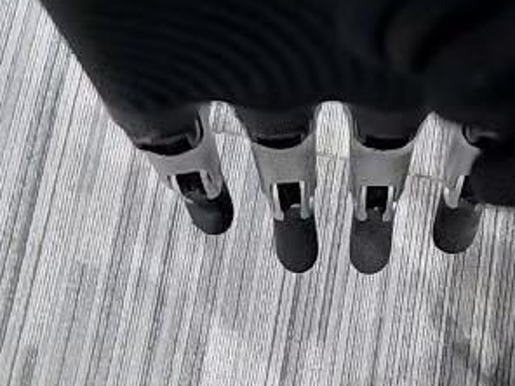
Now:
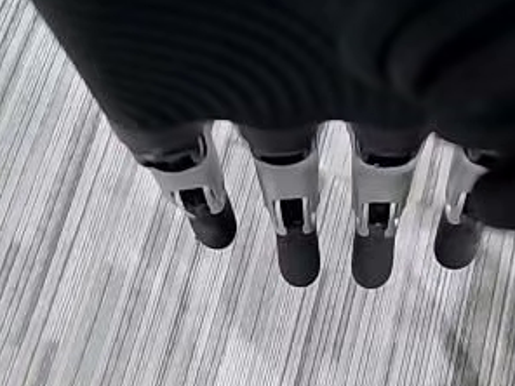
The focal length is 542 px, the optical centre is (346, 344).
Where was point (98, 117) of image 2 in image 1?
[54, 112]
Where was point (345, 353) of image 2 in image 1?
[331, 333]
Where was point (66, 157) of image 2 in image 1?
[25, 157]
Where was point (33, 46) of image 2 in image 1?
out of view
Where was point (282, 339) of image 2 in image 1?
[265, 325]
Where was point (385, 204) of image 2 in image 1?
moved
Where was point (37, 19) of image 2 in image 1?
out of view
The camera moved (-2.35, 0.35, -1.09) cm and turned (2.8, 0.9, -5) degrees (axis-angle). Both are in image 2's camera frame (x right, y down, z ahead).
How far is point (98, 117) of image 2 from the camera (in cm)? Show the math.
In image 1: (54, 112)
Lens distortion: small
Corrected for the turn = (54, 112) rotated by (-2.8, -0.9, 5) degrees = (69, 117)
Disparity in x = 69 - 98 = -29 px
Pixels from centre = 69 - 346 = -277 px
Depth = (focal length × move right - pixels from centre × move ahead) / disparity = (542 × (-2.35) - (-277) × (-1.09)) / (-29) = (-1273.7 - 301.93) / (-29) = -1575.63 / (-29) = 54.3 cm
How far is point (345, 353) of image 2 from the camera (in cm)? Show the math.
In image 1: (331, 333)
Lens distortion: small
Corrected for the turn = (331, 333) rotated by (-2.8, -0.9, 5) degrees = (322, 358)
Disparity in x = 322 - 345 = -23 px
Pixels from centre = 322 - 346 = -24 px
Depth = (focal length × move right - pixels from centre × move ahead) / disparity = (542 × (-2.35) - (-24) × (-1.09)) / (-23) = (-1273.7 - 26.16) / (-23) = -1299.86 / (-23) = 56.5 cm
